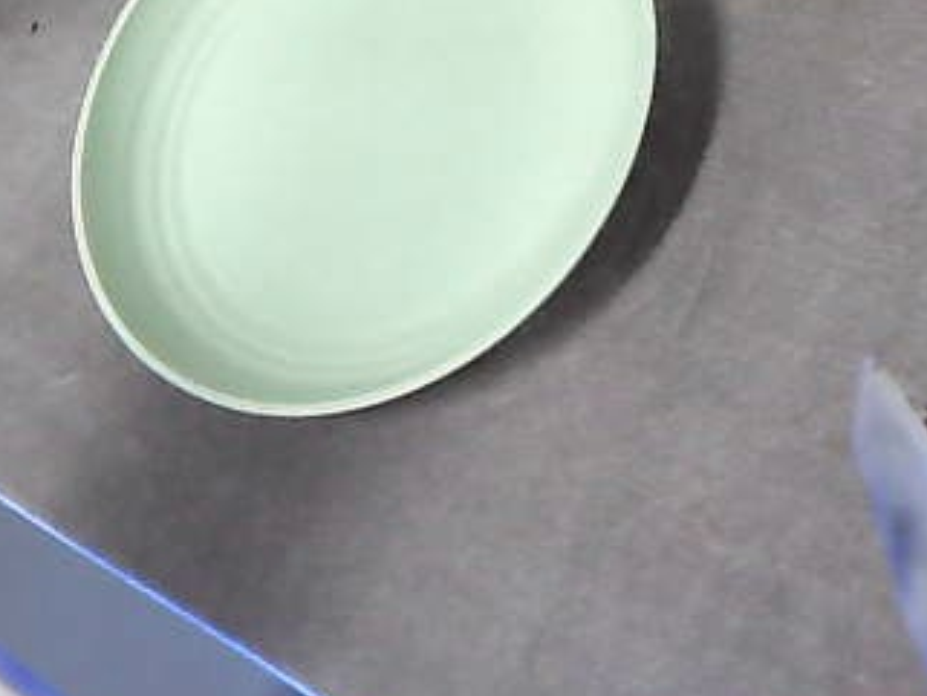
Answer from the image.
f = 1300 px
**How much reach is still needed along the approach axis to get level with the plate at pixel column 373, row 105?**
27.5 cm.

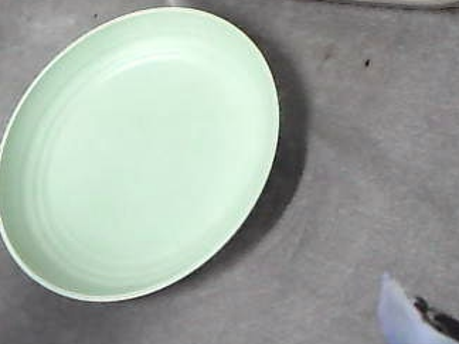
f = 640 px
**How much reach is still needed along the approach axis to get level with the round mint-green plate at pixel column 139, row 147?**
27.7 cm.

